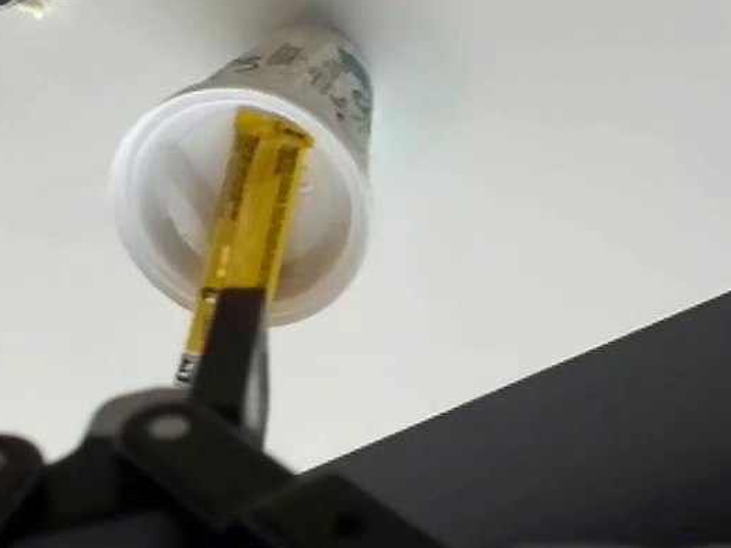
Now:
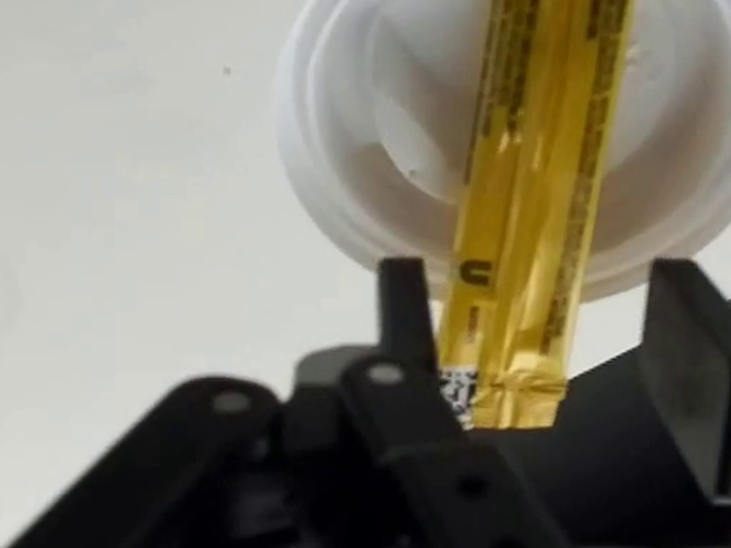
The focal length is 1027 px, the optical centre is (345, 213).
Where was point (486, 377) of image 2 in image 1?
hidden
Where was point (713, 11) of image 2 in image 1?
[337, 171]
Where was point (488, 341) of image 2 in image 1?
hidden
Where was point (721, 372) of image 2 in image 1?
on the gripper
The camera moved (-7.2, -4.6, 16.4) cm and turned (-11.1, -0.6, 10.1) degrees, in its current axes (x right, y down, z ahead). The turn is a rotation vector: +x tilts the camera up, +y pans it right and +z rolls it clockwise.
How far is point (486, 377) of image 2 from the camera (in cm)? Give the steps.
Same point in image 1: hidden, so can't triangulate
Depth by eye ≈ 21.8 cm
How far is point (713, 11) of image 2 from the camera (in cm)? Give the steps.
Same point in image 1: (337, 171)
Lens distortion: small
Without the rotation = (337, 171) rotated by (11.1, 0.6, -10.1) degrees = (322, -30)
Disparity in x = 322 − 713 = -391 px
Pixels from centre = 322 − 345 = -23 px
Depth = (focal length × move right − pixels from centre × move ahead) / disparity = (1027 × (-7.2) − (-23) × 16.4) / (-391) = (-7394.4 − (-377.2)) / (-391) = -7017.2 / (-391) = 17.9 cm
